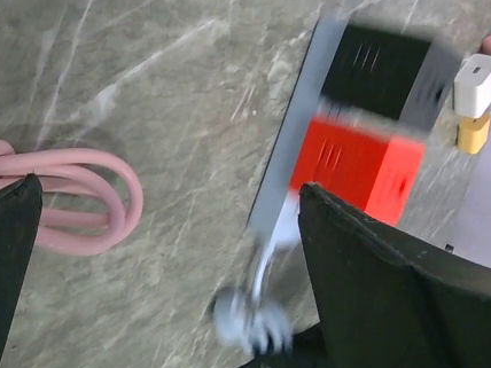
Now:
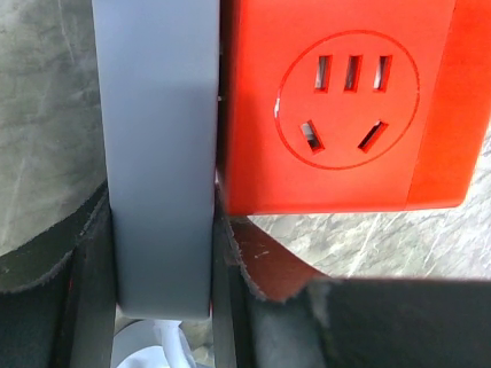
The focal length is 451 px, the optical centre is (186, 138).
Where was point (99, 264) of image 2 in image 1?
on the gripper
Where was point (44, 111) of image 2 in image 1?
[209, 88]
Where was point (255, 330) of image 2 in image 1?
on the gripper
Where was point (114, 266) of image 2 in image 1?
on the gripper
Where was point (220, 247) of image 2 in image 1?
on the gripper
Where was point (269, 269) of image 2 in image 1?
on the gripper
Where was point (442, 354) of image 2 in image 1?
on the gripper
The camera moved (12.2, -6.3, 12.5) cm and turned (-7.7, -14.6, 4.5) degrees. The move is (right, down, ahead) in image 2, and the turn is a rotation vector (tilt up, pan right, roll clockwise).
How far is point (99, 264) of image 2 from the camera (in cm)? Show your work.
In image 1: it moves with the camera, so can't triangulate
Depth by eye ≈ 8.1 cm
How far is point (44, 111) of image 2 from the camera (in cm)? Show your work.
In image 1: (209, 88)
Lens distortion: small
Corrected for the turn = (209, 88) rotated by (7.7, 14.6, -4.5) degrees = (324, 15)
Disparity in x = 324 - 44 = 280 px
Pixels from centre = 324 - 186 = 138 px
Depth = (focal length * move right - pixels from centre * move ahead) / disparity = (451 * 12.2 - 138 * 12.5) / 280 = (5502.2 - 1725) / 280 = 3777.2 / 280 = 13.5 cm
